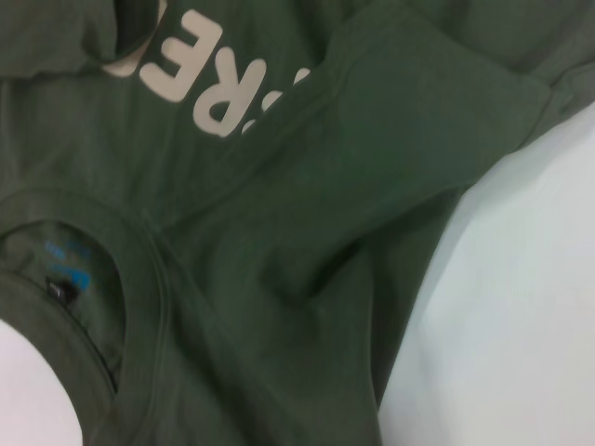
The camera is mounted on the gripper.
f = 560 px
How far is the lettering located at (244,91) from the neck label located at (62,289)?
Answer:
About 15.9cm
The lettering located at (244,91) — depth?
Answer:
About 33.3cm
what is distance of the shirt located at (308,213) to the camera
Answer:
About 30.2cm
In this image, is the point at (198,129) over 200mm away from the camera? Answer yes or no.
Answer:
Yes
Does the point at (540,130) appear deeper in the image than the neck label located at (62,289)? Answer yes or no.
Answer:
No
